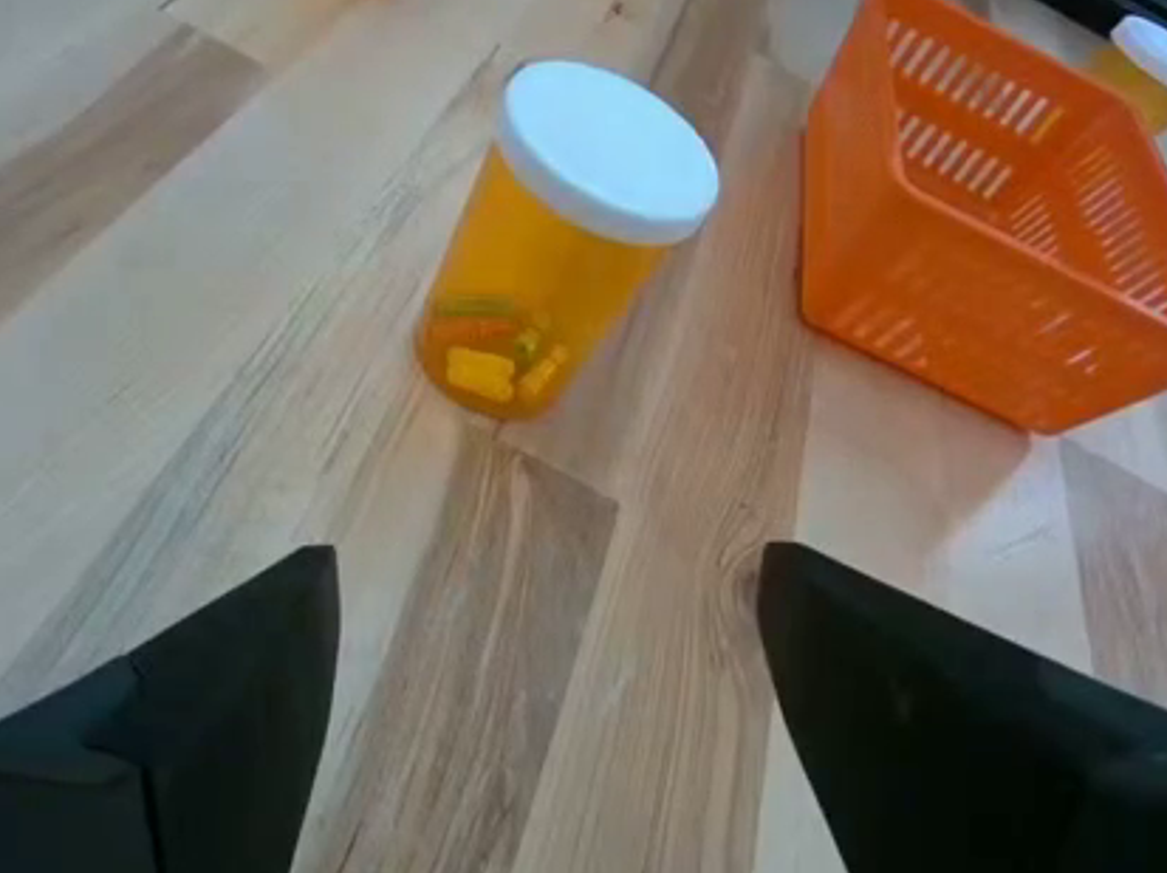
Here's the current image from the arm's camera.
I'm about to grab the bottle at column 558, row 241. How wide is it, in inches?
Side to side, the width of the bottle at column 558, row 241 is about 1.6 in.

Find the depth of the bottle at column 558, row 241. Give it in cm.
The depth of the bottle at column 558, row 241 is 17.0 cm.

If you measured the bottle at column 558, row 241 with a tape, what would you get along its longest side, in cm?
Measured along its longest side, the bottle at column 558, row 241 is about 7.6 cm.

